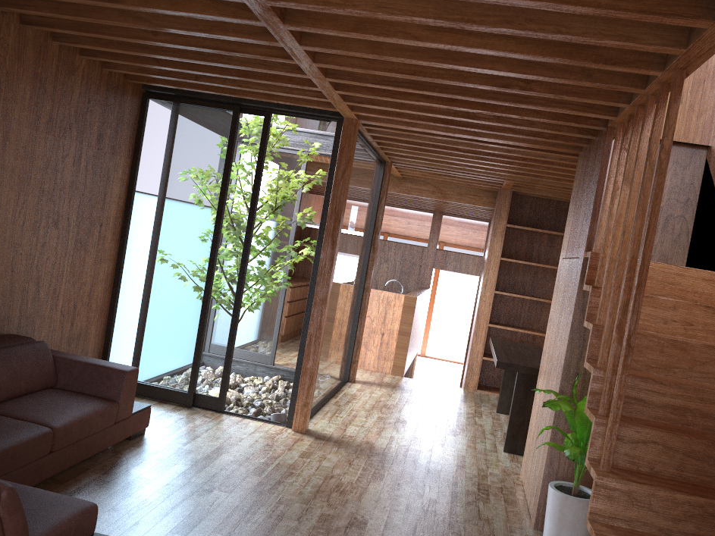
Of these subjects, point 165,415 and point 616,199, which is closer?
point 616,199

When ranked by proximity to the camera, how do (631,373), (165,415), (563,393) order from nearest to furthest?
(631,373), (563,393), (165,415)

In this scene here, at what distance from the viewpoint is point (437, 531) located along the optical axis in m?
3.52

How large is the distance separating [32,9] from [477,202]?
5.51 meters

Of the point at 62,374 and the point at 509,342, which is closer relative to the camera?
the point at 62,374

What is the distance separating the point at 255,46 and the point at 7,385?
2181mm

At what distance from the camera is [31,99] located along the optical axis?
389cm

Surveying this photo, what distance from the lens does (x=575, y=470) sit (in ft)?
12.3

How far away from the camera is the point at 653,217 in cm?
259

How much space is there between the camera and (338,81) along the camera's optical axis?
12.3 feet

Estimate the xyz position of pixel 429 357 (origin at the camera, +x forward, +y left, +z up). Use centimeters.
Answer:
(1232, -132, -164)

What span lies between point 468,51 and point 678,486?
6.33 feet

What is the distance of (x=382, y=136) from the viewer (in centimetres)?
532

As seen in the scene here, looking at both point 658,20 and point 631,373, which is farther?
point 631,373

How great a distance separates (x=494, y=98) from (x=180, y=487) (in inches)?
104

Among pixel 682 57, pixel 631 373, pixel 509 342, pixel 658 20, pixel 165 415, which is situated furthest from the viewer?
pixel 509 342

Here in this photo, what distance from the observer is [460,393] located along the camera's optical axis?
7.33 metres

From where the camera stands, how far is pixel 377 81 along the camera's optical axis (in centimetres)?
367

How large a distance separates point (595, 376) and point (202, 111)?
11.3 feet

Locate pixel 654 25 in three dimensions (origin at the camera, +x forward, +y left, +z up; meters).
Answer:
(2.38, -1.06, 0.86)

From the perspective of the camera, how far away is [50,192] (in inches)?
165

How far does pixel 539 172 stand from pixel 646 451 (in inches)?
141

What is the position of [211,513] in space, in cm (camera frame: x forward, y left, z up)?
(329, 72, -120)
